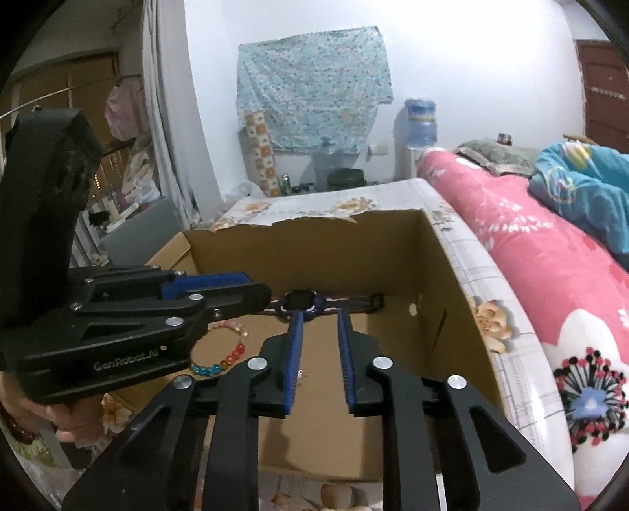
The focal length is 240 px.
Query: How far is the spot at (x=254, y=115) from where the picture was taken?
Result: 65.2in.
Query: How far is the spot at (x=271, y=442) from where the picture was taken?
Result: 6.2in.
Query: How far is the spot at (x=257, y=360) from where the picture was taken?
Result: 3.1in.
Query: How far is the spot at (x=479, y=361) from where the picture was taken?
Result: 3.7in.
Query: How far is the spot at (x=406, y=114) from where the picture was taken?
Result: 64.1in.
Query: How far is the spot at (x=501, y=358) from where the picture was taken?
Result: 6.6in.
